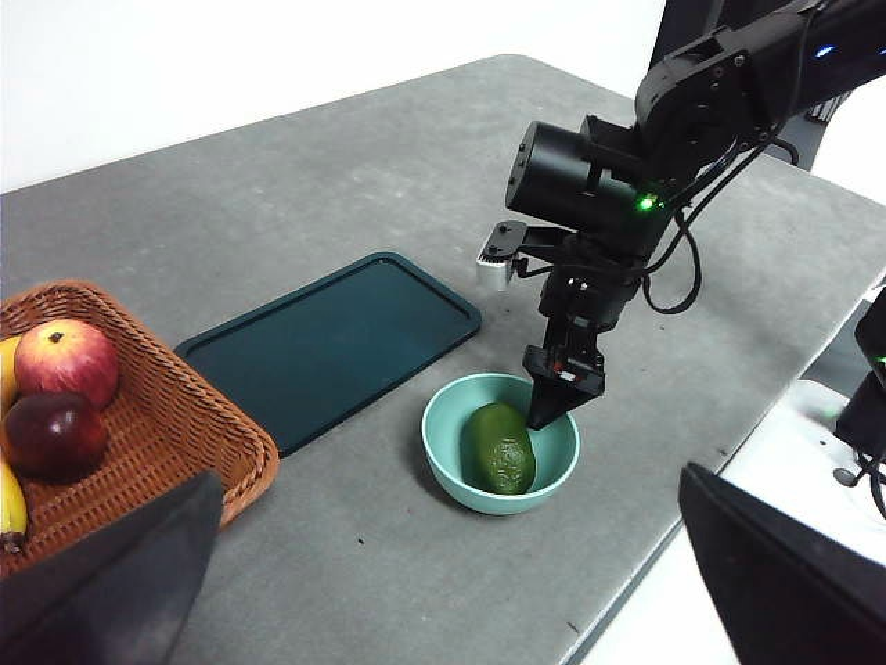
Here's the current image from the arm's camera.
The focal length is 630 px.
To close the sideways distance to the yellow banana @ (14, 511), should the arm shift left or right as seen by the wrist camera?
left
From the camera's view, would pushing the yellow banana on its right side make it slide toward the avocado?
no
